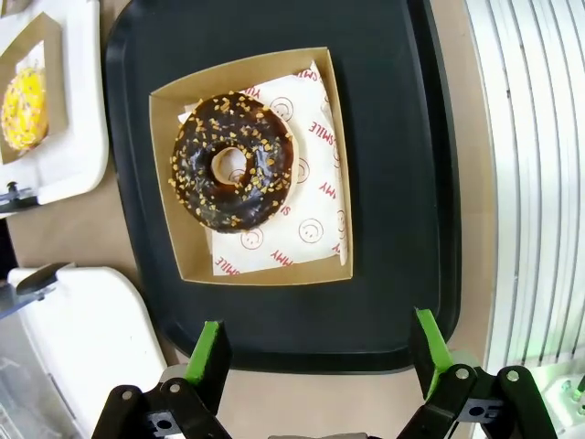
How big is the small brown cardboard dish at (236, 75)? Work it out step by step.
Physical span ≈ 15.4 cm
Opposite edges: (238, 60), (266, 284)
Span in the image = √((266 − 238)² + (284 − 60)²) = 226 px
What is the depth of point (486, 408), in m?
0.076
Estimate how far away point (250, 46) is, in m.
0.219
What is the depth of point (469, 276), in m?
0.216
